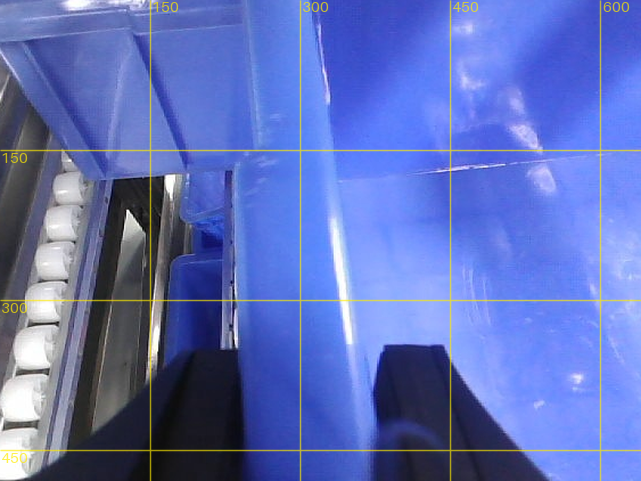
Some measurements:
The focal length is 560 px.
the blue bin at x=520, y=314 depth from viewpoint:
294 mm
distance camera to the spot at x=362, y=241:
316 mm
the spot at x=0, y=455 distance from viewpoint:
367 mm
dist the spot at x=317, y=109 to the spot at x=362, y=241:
190 mm
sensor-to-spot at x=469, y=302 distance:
295 mm
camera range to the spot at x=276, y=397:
94 mm
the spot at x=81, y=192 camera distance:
503 mm
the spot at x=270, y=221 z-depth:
108 mm
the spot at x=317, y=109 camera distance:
131 mm
